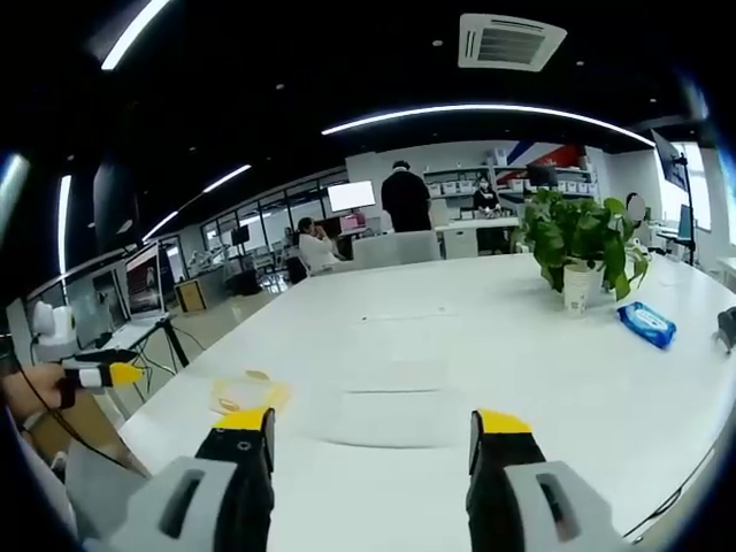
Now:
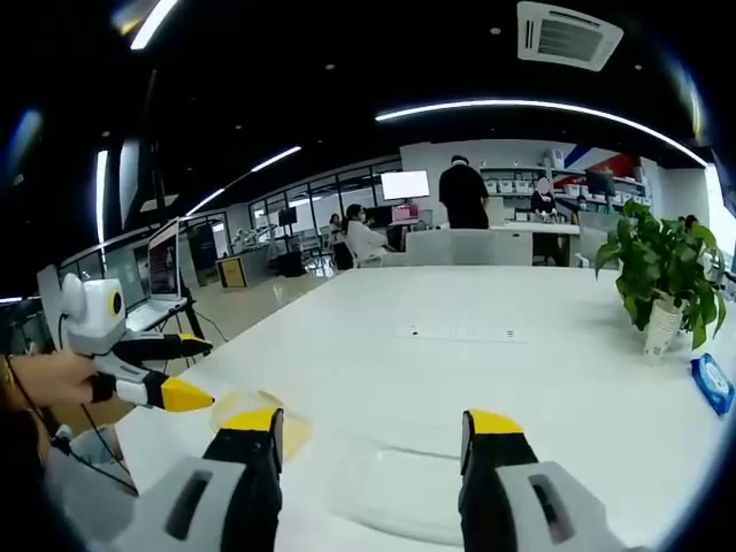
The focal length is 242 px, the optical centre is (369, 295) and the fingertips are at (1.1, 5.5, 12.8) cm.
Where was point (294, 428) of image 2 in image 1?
[279, 392]
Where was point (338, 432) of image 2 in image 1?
[313, 388]
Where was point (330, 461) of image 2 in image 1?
[310, 407]
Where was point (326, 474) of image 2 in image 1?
[308, 416]
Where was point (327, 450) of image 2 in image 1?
[306, 400]
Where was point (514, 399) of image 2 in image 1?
[450, 356]
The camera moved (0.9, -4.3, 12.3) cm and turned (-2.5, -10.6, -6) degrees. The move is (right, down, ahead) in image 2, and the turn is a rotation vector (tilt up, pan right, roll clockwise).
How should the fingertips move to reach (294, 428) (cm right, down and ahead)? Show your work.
In image 1: (279, 392)
Lens distortion: too large to triangulate
Estimated depth ≈ 29.8 cm
Right of the camera ≈ -10.7 cm
Down from the camera ≈ 19.1 cm
Offset = (right, down, depth) − fingertips = (-10.7, 19.1, 29.8) − (1.1, 5.5, 12.8) = (-11.8, 13.6, 17.0) cm
Between the fingers? no
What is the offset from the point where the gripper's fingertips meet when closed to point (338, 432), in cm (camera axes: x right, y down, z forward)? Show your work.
In image 1: (313, 388)
Lens distortion: too large to triangulate
Estimated depth ≈ 28.5 cm
Right of the camera ≈ -4.2 cm
Down from the camera ≈ 18.5 cm
Offset = (right, down, depth) − fingertips = (-4.2, 18.5, 28.5) − (1.1, 5.5, 12.8) = (-5.3, 13.0, 15.7) cm
Between the fingers? no
